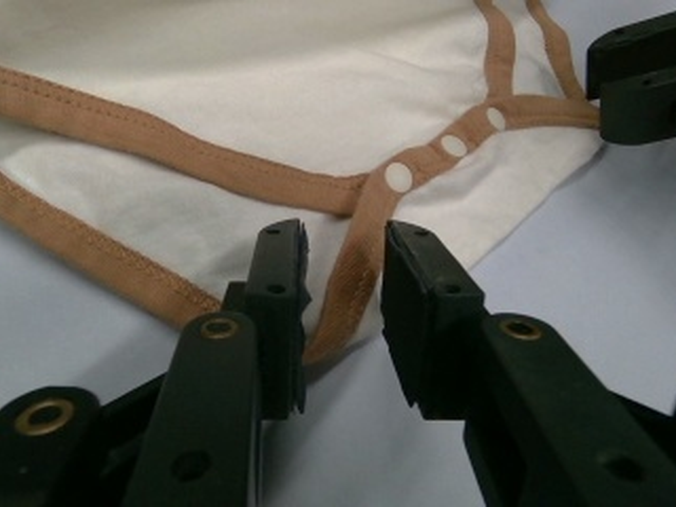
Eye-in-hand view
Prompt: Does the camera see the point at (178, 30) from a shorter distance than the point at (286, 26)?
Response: Yes

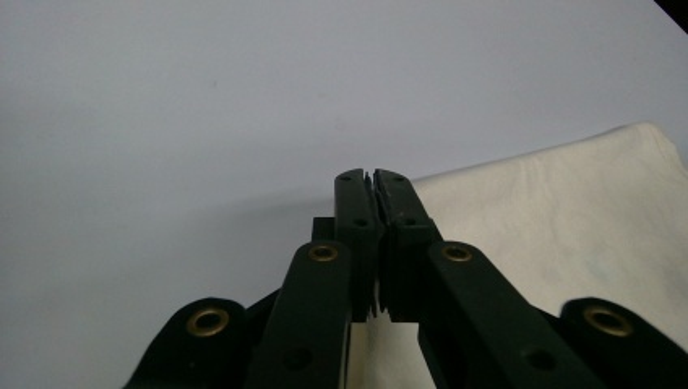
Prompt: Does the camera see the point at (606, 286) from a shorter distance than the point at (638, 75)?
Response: Yes

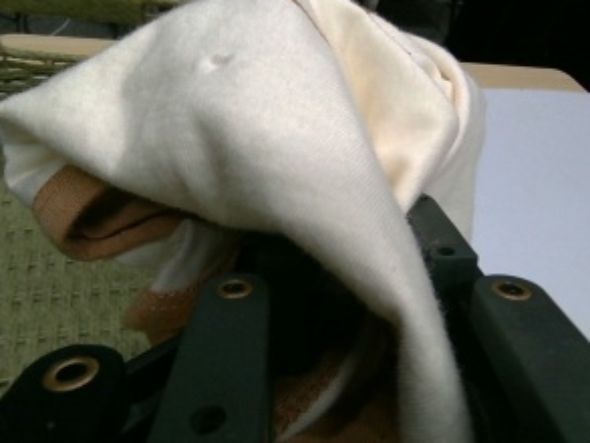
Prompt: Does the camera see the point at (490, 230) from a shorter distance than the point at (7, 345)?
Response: No

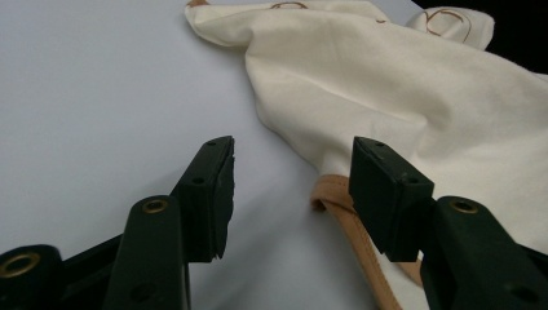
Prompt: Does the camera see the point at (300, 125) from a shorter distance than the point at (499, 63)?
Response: Yes

